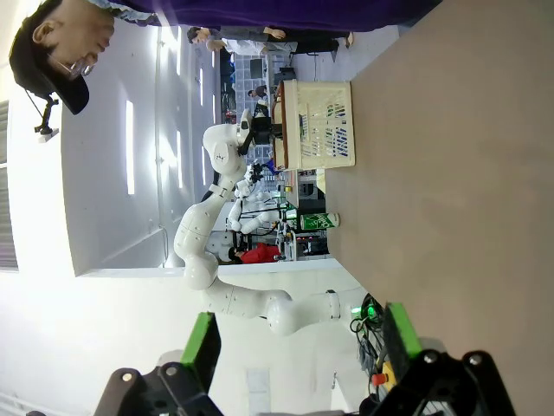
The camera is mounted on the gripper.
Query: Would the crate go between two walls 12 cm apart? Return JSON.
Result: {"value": false}
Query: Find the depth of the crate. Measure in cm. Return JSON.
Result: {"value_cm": 79.6}
